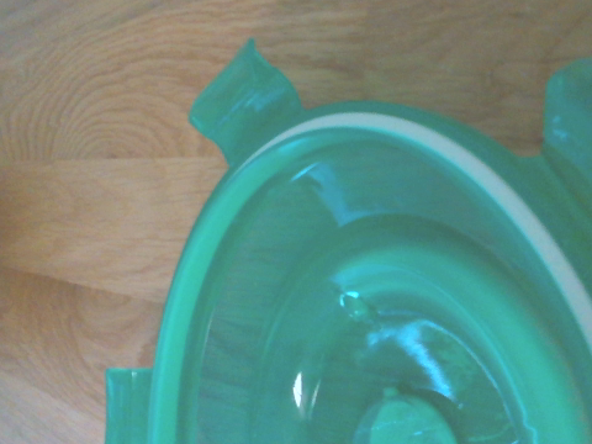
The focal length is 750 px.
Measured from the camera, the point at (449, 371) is 6.2 in away.
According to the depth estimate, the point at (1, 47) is 14.5 in from the camera.
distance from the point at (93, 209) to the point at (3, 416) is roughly 5.2 in
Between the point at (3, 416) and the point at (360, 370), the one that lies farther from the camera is the point at (3, 416).
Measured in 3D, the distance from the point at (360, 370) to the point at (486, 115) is 2.6 in.
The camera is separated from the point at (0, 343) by 14.4 in.
